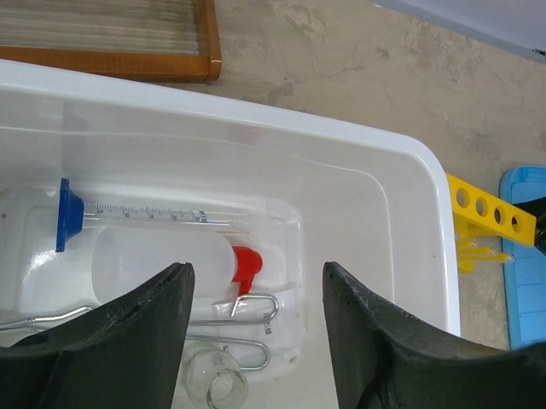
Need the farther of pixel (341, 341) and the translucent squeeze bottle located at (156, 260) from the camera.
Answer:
The translucent squeeze bottle located at (156, 260).
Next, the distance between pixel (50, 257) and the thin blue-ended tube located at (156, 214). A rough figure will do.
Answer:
Best guess: 9 centimeters.
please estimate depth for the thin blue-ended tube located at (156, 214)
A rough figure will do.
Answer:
I'd estimate 32 centimeters.
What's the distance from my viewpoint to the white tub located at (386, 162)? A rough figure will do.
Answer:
Close to 26 centimeters.
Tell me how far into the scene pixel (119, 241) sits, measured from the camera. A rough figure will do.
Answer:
Looks like 27 centimeters.
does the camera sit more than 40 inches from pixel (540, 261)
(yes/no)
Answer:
no
